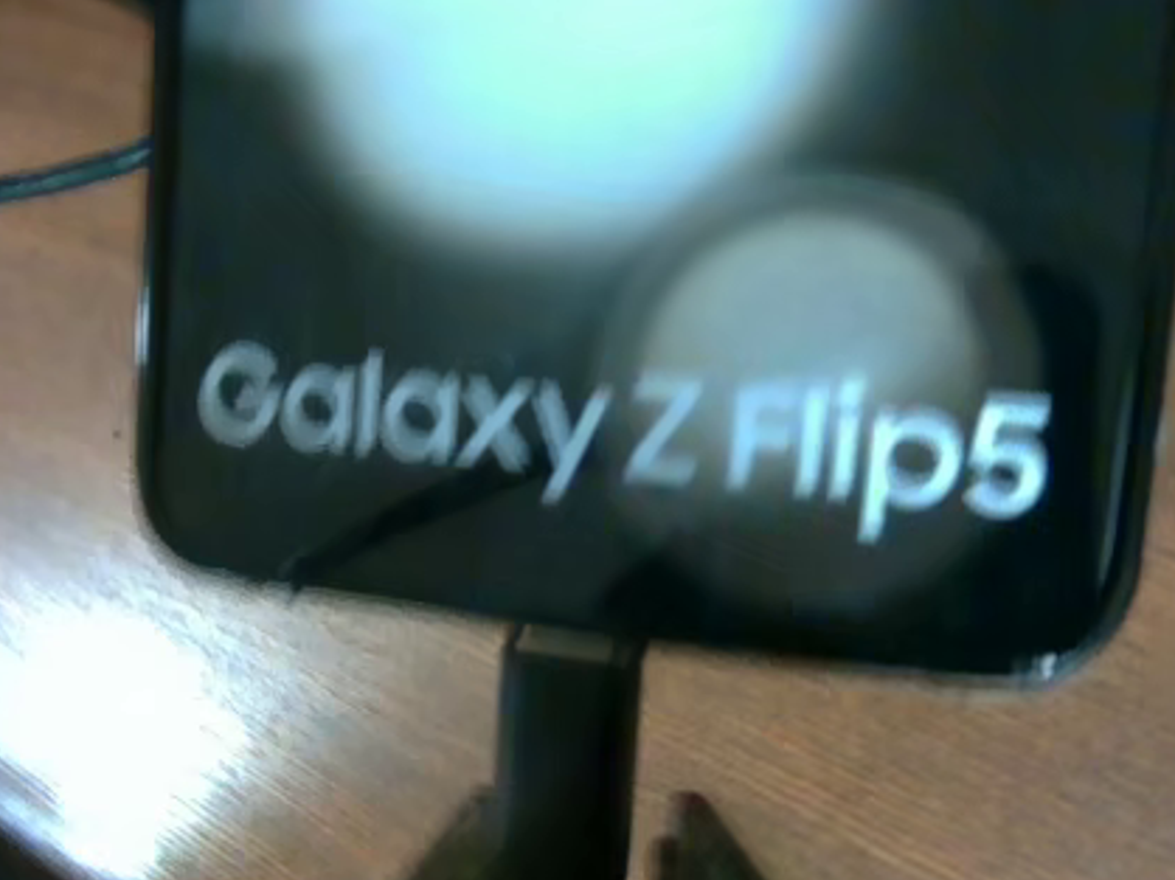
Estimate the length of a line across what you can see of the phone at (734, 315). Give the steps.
True span ≈ 6.6 cm
Edge pixels: (148, 281), (1167, 341)
Span in the image = √((1167 − 148)² + (341 − 281)²) = 1021 px
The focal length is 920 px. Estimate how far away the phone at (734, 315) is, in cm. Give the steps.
Depth = focal length × true span ÷ span in the image = 920 × 6.6 ÷ 1021 = 5.9 cm
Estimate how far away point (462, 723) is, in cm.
28.4
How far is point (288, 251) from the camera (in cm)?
6.2
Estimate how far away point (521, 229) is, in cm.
5.9
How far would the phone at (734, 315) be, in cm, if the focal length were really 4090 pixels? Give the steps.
Depth = focal length × true span ÷ span in the image = 4090 × 6.6 ÷ 1021 = 26.4 cm
